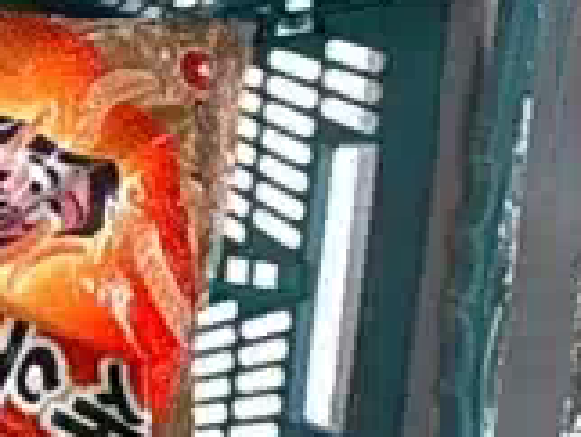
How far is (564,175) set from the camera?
2.044 m

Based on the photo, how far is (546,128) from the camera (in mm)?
1972

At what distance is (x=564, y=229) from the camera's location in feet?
6.752

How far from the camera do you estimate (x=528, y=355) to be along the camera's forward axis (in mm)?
1973
